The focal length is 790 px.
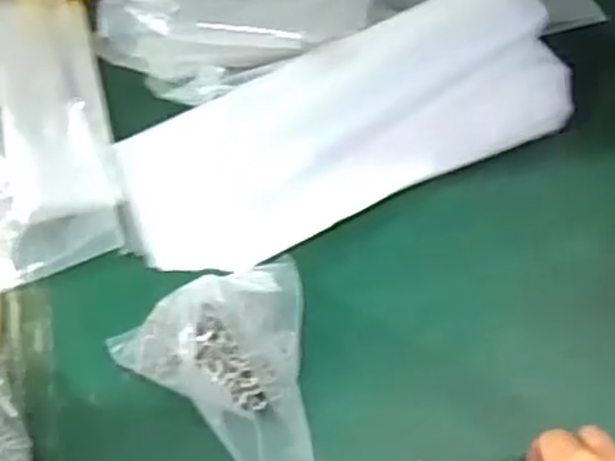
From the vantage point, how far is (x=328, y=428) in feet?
1.69

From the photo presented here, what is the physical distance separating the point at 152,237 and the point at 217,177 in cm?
6.9

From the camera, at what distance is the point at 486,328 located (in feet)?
1.76

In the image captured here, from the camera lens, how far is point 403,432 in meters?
0.51

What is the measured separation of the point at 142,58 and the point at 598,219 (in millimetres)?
374

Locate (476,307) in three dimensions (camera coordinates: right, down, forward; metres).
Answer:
(0.118, 0.054, 0.544)

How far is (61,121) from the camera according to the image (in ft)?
2.12

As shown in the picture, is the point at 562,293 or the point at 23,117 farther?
the point at 23,117

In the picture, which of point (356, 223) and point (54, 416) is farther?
point (356, 223)

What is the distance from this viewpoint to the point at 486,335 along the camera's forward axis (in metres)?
0.53

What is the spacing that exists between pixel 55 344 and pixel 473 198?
1.055 feet

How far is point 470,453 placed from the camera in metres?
0.50

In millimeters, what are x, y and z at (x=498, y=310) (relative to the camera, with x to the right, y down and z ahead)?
(133, 56, 541)

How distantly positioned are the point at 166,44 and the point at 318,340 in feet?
0.89

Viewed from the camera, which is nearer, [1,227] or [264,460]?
[264,460]

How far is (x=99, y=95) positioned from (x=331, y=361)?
1.026 feet

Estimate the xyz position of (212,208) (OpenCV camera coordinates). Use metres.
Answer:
(-0.070, -0.016, 0.588)

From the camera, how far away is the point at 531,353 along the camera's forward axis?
525 millimetres

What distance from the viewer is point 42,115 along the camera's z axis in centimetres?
64.7

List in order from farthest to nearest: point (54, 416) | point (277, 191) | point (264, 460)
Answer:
point (277, 191) → point (54, 416) → point (264, 460)

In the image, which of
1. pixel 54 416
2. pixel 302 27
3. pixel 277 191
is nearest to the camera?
pixel 54 416

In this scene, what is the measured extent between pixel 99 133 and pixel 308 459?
1.062ft

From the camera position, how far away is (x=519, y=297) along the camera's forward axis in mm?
543
